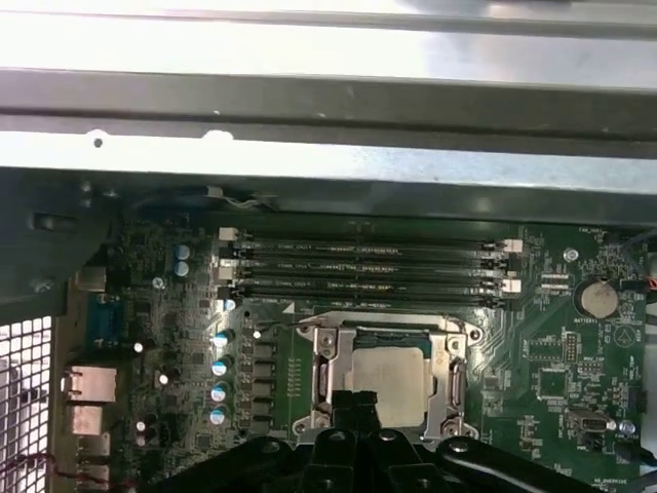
A straight line from the lowered cpu cover located at (326, 371) to point (503, 149) would be 168 mm long.
The difference in camera distance, point (426, 280) minus point (503, 149), is 147 mm.
From point (293, 257) to point (276, 96) it is 152 mm.
A string stretched from point (270, 178) to point (151, 410) would measure 197 mm.
The estimated distance from point (454, 152) to point (426, 280) is 154 mm.
The range offset of the lowered cpu cover located at (326, 371) beyond point (276, 96) is 143 mm.
